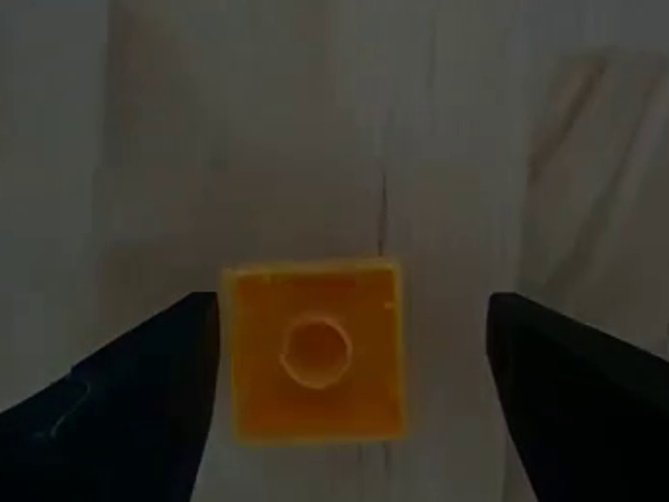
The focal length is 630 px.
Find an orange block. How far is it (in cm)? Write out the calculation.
Position in the image: (314, 314)
Edges: (310, 264), (318, 441)
Apparent span = √((318 − 310)² + (441 − 264)²) = 177 px
Real span ≈ 3.2 cm
Depth = focal length × real span ÷ apparent span = 630 × 3.2 ÷ 177 = 11.4 cm
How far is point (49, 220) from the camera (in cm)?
13.9
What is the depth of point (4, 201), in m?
0.14
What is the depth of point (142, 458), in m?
0.07
